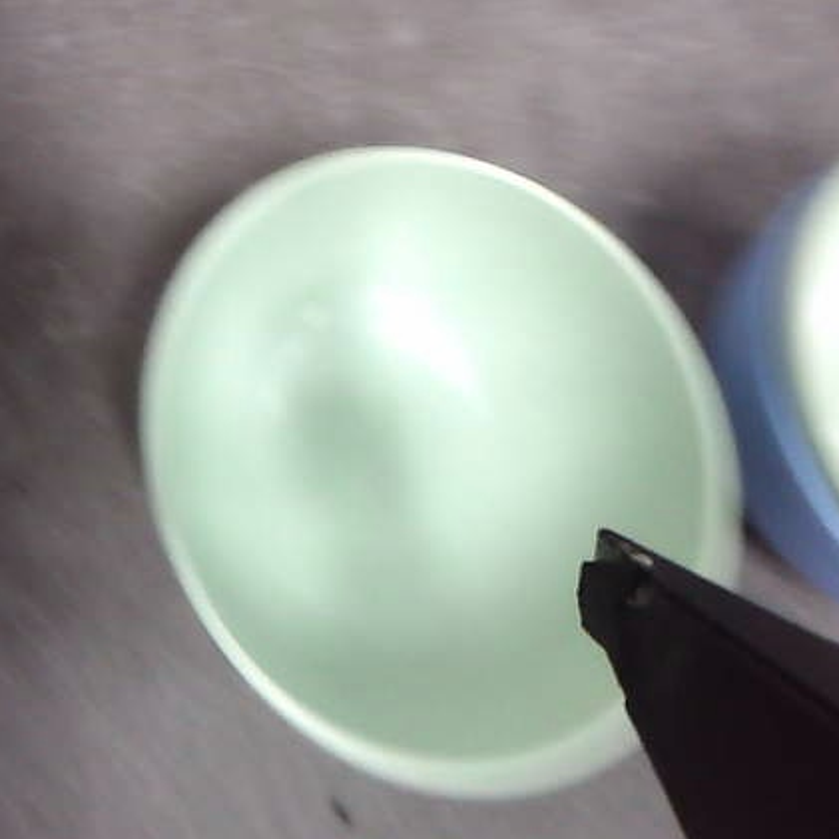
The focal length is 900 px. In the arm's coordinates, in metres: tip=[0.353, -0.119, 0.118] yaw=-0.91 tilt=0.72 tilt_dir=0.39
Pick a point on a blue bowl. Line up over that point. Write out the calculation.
Blue bowl: at (796, 505)
Where the gripper would land: (223, 601)
Error right in the image ≈ 0.150 m
Error up in the image ≈ 0.027 m
Image right, in the arm's axes = (cos(yaw), sin(yaw)) = (cos(-0.91), sin(-0.91)) = (0.614, -0.790)
Image up, in the arm's axes = (-sin(yaw), cos(yaw)) = (0.790, 0.614)
Move = error right × image right + error up × image up = 0.150 × (0.614, -0.790) + 0.027 × (0.790, 0.614) = (0.113, -0.102) m
New position = tip + move = (0.353, -0.119) + (0.113, -0.102) = (0.466, -0.221) m
Length of the move = √(0.113² + (-0.102)²) = 0.152 m
Lined up before the move (within 0.02 m)? 0.152 ≥ 0.02, so no
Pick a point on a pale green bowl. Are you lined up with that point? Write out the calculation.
Pale green bowl: at (419, 379)
Where the gripper would land: (223, 601)
Error right in the image ≈ 0.062 m
Error up in the image ≈ 0.066 m
Image right, in the arm's axes = (cos(yaw), sin(yaw)) = (cos(-0.91), sin(-0.91)) = (0.614, -0.790)
Image up, in the arm's axes = (-sin(yaw), cos(yaw)) = (0.790, 0.614)
Move = error right × image right + error up × image up = 0.062 × (0.614, -0.790) + 0.066 × (0.790, 0.614) = (0.090, -0.008) m
New position = tip + move = (0.353, -0.119) + (0.090, -0.008) = (0.443, -0.127) m
Length of the move = √(0.090² + (-0.008)²) = 0.090 m
Lined up (within 0.02 m)? 0.090 ≥ 0.02, so no
